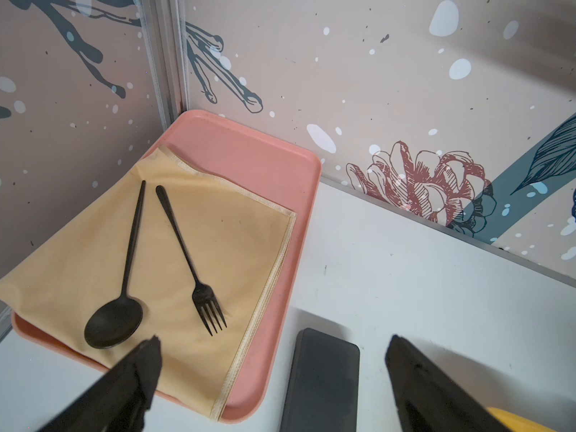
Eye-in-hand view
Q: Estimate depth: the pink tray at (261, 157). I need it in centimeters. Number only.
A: 42.6
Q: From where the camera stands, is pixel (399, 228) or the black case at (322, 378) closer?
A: black case at (322, 378)
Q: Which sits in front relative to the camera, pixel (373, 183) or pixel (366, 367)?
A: pixel (366, 367)
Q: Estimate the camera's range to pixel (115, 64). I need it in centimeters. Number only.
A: 30.2
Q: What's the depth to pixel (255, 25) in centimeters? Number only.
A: 33.3
